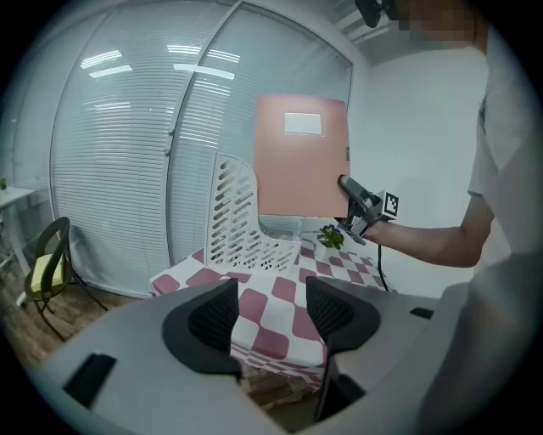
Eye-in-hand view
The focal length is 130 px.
Distance of the folder at column 302, row 158 from the lens, in millimeters?
275mm

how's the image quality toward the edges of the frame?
It's a fisheye view with dark, blurry corners.

Camera distance of pixel column 302, row 255, in millimeters?
540mm

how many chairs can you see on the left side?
one

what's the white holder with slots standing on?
the checkered tablecloth on the table

distance camera the file holder at column 237, row 221
[millimeters]
293mm

